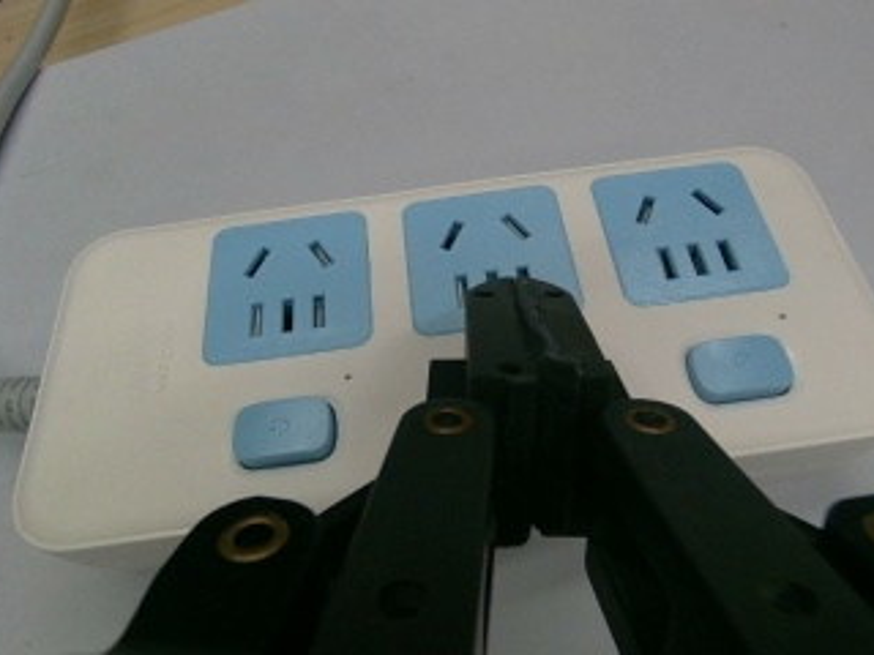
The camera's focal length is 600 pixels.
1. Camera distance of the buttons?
about 0.106 meters
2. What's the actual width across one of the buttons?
about 0.011 meters
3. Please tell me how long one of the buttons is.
about 0.018 meters
